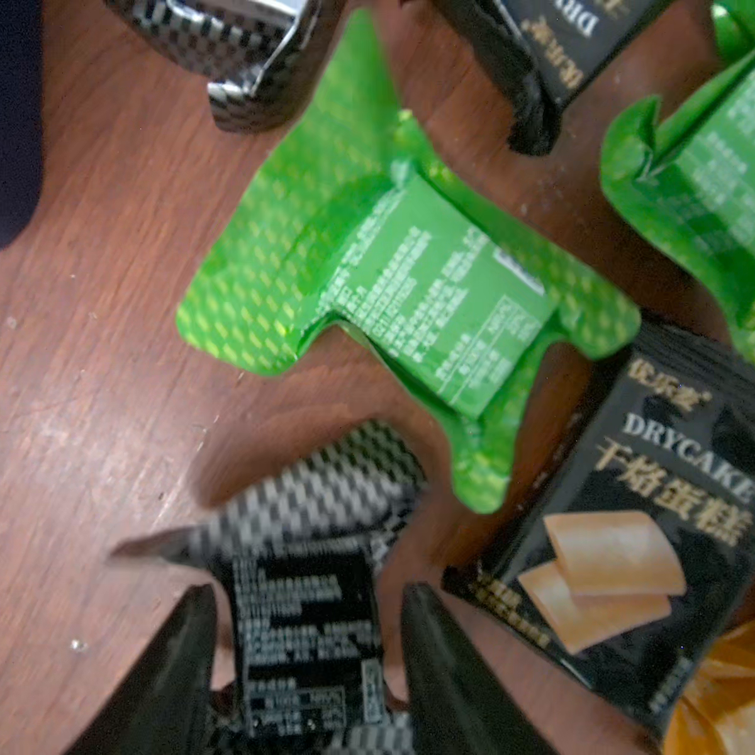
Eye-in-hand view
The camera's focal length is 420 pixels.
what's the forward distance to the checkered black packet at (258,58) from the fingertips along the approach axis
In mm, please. 46
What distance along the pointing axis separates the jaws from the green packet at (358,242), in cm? 3
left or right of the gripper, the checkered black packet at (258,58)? left
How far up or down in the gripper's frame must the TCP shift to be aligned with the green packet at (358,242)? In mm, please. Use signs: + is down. -71
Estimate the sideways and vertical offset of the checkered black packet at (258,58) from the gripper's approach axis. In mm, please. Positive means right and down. [-13, -104]
